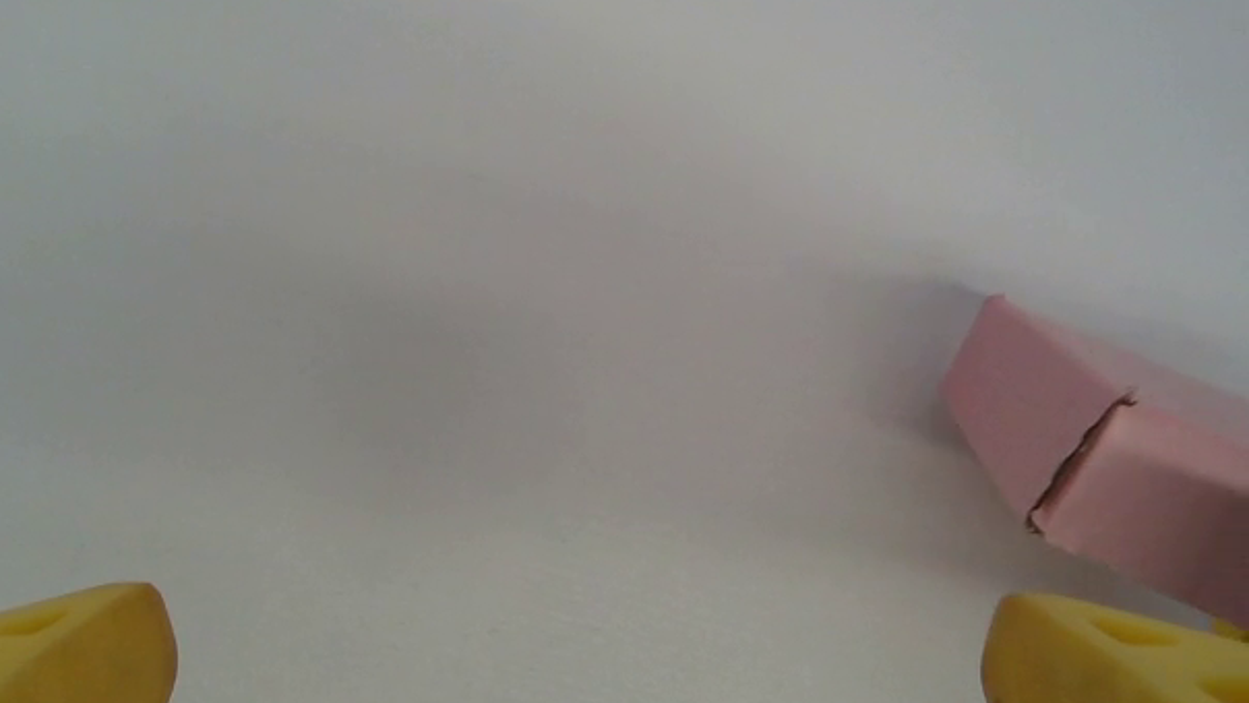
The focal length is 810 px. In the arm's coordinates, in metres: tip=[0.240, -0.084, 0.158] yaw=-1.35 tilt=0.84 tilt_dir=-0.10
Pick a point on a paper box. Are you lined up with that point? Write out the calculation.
Paper box: pixel (1094, 447)
Spot straight below the gripper: (425, 617)
Offset right in the picture ≈ 0.145 m
Offset up in the picture ≈ 0.038 m
Picture right, in the arm's axes = (cos(yaw), sin(yaw)) = (cos(-1.35), sin(-1.35)) = (0.219, -0.976)
Picture up, in the arm's axes = (-sin(yaw), cos(yaw)) = (0.976, 0.219)
Move = offset right · picture right + offset up · picture up = 0.145 · (0.219, -0.976) + 0.038 · (0.976, 0.219) = (0.069, -0.133) m
New position = tip + move = (0.240, -0.084) + (0.069, -0.133) = (0.309, -0.217) m
Distance to move = √(0.069² + (-0.133)²) = 0.150 m
Lined up (within 0.02 m)? 0.150 ≥ 0.02, so no
